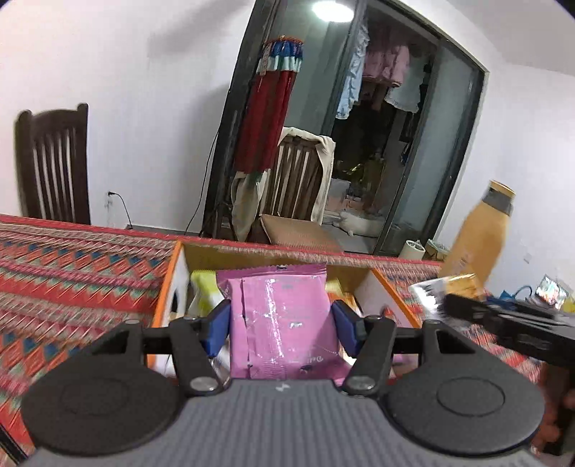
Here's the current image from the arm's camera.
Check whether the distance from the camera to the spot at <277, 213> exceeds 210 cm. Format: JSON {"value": false}
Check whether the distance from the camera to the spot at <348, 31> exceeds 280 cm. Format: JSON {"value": false}
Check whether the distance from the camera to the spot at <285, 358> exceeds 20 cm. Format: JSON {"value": false}
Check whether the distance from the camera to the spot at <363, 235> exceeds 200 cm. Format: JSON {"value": true}
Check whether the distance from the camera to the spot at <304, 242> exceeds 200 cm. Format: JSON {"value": false}
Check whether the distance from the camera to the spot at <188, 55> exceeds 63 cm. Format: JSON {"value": true}
